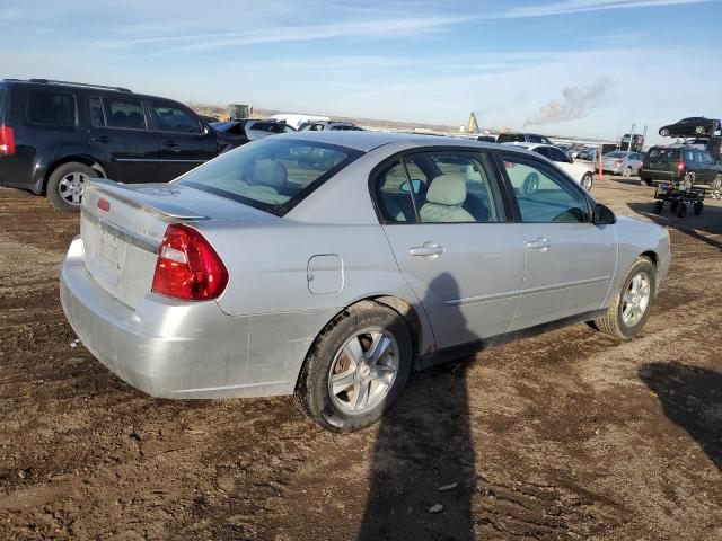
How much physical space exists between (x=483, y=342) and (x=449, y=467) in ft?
3.51

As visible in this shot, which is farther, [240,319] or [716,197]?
[716,197]

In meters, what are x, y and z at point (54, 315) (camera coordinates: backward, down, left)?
(-4.70, 0.34, 2.35)

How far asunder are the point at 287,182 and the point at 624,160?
101 feet

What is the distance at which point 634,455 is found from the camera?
3359mm

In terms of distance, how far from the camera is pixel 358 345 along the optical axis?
10.5 feet

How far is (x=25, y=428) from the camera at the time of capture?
309cm

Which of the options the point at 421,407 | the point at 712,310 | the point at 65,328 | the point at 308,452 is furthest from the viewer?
the point at 712,310

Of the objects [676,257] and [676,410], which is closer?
[676,410]

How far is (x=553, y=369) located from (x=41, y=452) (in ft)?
10.9

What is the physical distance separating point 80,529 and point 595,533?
2.15 meters

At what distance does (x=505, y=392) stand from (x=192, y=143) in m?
7.72

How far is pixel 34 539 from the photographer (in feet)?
7.70

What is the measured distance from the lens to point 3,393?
3420 millimetres

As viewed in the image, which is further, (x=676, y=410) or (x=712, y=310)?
(x=712, y=310)

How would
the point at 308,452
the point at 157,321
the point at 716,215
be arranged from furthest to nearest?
the point at 716,215, the point at 308,452, the point at 157,321

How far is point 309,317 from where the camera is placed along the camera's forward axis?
294 centimetres

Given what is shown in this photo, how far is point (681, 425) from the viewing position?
3.76 meters

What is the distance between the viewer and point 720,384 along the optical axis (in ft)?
14.5

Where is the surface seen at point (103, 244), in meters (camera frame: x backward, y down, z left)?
(-3.21, -0.14, 1.35)

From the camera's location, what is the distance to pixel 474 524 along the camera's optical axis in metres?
2.66

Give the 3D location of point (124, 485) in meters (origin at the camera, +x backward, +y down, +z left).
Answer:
(-2.73, 0.96, 1.06)

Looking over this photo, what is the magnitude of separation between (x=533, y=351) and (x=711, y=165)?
20043mm
